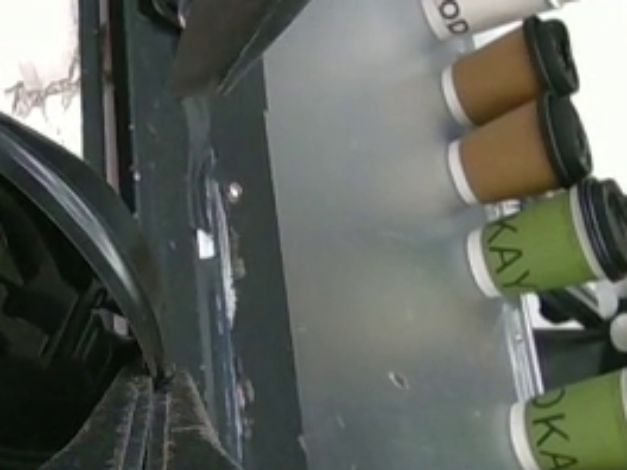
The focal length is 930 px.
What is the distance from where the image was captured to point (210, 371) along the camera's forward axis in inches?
17.38

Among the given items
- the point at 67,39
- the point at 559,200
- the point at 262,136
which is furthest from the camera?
the point at 559,200

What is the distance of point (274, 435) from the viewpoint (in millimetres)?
473

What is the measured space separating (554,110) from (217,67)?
0.701 m

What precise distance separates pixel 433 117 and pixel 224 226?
1.333 ft

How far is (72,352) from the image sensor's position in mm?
154

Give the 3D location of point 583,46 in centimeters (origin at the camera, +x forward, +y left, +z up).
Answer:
(231.0, -62.8, 44.3)

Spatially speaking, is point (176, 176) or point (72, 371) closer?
point (72, 371)

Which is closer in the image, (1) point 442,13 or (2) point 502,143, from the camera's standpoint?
(2) point 502,143

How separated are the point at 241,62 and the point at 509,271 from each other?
691 mm

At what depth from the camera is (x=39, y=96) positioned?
394mm

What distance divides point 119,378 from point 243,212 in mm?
373

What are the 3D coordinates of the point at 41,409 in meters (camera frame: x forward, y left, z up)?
(0.161, 0.049, -0.031)

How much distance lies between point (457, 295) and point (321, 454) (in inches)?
11.74

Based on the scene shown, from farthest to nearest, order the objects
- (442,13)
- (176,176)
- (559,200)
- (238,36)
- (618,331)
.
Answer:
(618,331)
(442,13)
(559,200)
(176,176)
(238,36)

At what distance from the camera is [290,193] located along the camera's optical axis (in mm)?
571

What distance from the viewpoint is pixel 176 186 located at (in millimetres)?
466

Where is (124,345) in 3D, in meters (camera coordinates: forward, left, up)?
(0.148, 0.031, -0.018)

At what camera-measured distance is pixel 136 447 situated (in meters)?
0.109

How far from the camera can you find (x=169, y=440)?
0.111m

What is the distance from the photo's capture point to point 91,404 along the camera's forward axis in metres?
0.157

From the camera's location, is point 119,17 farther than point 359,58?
No

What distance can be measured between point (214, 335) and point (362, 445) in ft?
0.484
